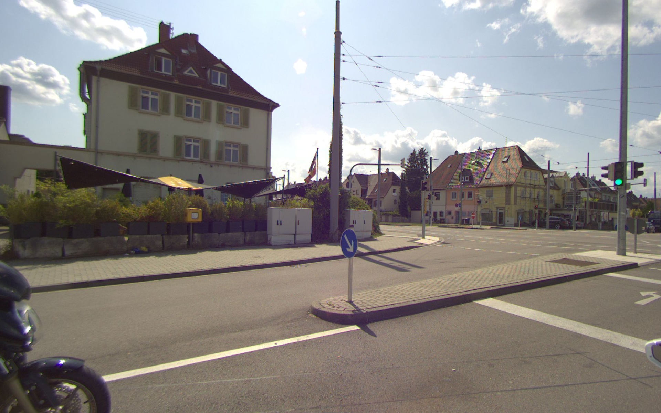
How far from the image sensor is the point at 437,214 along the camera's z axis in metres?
62.6

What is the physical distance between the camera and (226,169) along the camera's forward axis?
28037 mm

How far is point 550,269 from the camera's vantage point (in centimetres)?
766

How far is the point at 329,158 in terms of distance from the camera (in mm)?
15808

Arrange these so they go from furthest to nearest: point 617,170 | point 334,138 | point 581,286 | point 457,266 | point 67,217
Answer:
1. point 334,138
2. point 617,170
3. point 67,217
4. point 457,266
5. point 581,286

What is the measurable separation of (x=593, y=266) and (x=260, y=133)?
25974mm

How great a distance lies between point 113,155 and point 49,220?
53.0 feet

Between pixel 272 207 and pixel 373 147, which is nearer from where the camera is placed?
pixel 272 207

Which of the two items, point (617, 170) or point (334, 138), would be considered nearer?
point (617, 170)

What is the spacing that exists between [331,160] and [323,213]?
272 centimetres

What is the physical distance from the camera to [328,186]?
16.3 m

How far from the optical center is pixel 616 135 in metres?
12.0

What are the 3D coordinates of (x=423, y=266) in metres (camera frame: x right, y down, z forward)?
(2.34, 1.43, 8.71)

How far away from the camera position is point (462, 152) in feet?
210

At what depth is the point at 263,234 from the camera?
14140mm

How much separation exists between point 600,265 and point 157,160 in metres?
26.4

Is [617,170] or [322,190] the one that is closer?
[617,170]

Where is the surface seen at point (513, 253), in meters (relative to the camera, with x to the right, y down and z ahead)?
(6.02, 1.43, 11.32)

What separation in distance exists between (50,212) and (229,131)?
19.3 m

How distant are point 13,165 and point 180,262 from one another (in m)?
20.2

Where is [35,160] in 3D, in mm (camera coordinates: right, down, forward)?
(-18880, -2970, 21552)

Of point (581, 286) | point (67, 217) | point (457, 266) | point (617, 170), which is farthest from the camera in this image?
point (617, 170)

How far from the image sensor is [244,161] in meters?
28.8
